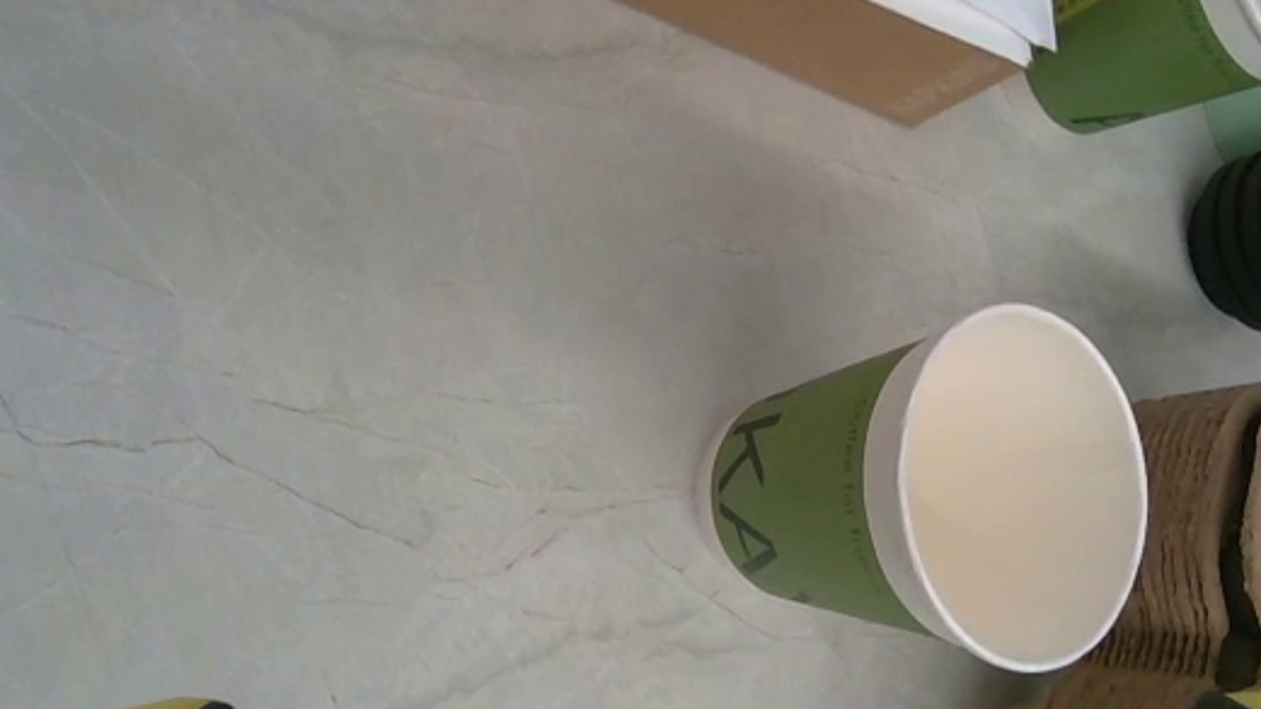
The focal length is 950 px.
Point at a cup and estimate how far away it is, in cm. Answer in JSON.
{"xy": [945, 487], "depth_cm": 29.4}
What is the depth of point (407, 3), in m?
0.274
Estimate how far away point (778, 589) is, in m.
0.286
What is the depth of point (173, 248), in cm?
23.4
